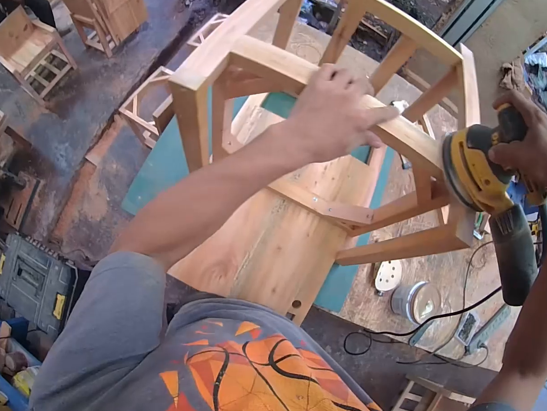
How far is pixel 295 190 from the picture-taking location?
0.693 meters

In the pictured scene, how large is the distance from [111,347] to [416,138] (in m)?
0.407

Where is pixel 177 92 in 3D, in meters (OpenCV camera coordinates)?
(-0.113, -0.136, 0.299)

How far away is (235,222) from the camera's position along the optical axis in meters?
0.685

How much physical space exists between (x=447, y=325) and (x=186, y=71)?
1111 millimetres

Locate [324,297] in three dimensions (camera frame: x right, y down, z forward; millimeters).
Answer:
(143, 254, 736)

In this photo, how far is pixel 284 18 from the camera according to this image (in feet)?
1.802

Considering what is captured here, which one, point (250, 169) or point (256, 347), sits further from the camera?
point (256, 347)

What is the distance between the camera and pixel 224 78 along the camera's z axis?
14.52 inches

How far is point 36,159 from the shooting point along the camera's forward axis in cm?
143.1

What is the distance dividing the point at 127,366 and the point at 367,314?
0.769 meters

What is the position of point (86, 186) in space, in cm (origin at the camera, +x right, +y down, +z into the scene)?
(-122.5, -13.0, 151.6)

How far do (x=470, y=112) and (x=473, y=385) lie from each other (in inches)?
85.39

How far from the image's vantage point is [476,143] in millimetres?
282

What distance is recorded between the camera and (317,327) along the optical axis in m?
1.680

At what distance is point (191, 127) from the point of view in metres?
0.368

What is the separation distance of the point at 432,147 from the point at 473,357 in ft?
3.494

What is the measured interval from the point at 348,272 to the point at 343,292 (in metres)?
0.058

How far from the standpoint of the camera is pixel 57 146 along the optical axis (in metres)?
1.494
